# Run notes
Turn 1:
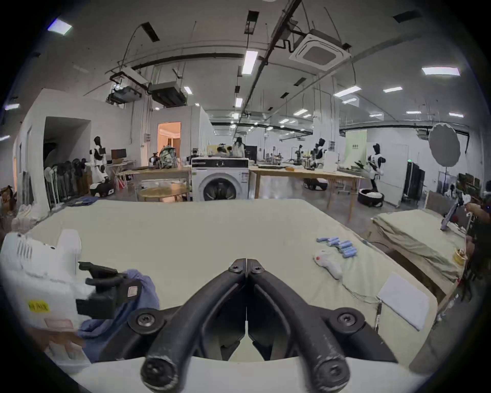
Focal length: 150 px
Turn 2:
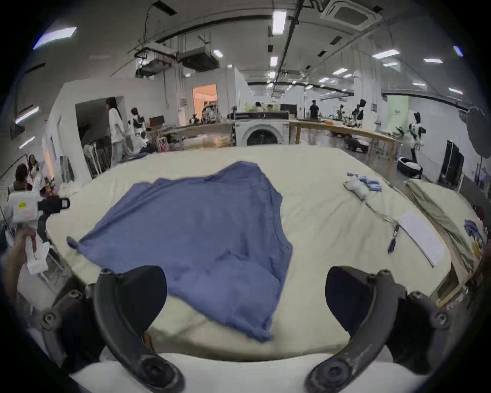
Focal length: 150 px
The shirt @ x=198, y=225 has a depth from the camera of 0.34 m.
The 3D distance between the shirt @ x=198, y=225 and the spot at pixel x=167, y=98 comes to 6.78 m.
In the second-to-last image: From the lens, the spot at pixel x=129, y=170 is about 1.42 m away.
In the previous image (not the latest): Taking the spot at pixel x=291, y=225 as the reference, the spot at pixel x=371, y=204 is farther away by 1.92 m.
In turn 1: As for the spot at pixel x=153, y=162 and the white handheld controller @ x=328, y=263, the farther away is the spot at pixel x=153, y=162.
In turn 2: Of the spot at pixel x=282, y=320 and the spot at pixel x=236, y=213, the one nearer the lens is the spot at pixel x=282, y=320.
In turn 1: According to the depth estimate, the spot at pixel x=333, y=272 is 0.35 m from the camera.
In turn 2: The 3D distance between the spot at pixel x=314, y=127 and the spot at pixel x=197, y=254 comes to 1.65 m.
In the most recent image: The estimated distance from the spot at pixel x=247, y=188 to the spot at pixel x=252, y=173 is 0.10 m.
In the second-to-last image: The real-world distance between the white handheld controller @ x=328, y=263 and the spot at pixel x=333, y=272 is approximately 0.04 m.
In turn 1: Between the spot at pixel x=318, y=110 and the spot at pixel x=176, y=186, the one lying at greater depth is the spot at pixel x=318, y=110.
